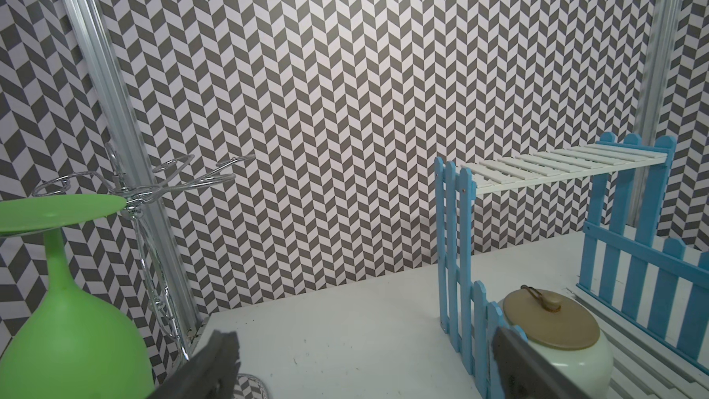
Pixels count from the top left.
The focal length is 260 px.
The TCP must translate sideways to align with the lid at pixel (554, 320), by 9.7 in right.
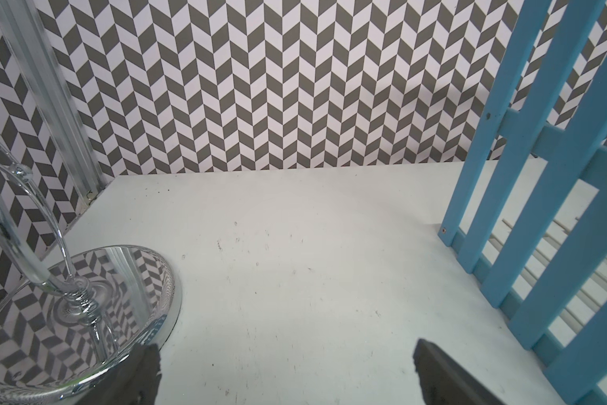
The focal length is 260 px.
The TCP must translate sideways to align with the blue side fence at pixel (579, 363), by 8.1 in right.
